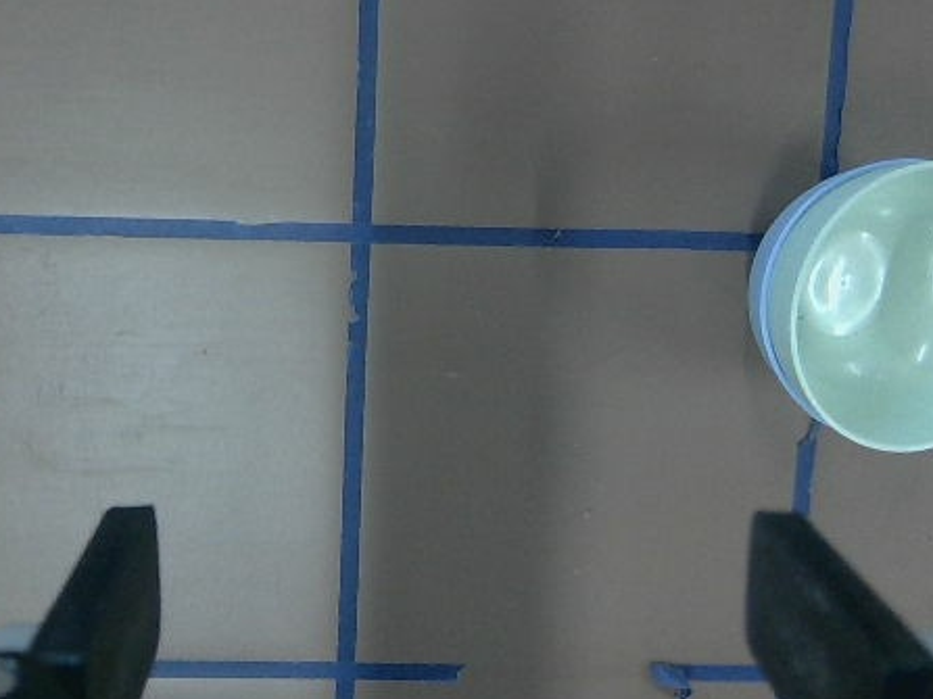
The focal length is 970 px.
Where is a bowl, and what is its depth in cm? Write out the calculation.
Position in the image: (879, 272)
Opposite edges: (878, 163), (878, 449)
Size in pixels = 449 - 163 = 286 px
True size: about 13.2 cm
Depth = focal length * true size / size in pixels = 970 * 13.2 / 286 = 44.8 cm
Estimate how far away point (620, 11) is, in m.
0.485
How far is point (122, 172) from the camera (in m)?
0.489
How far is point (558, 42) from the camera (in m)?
0.486
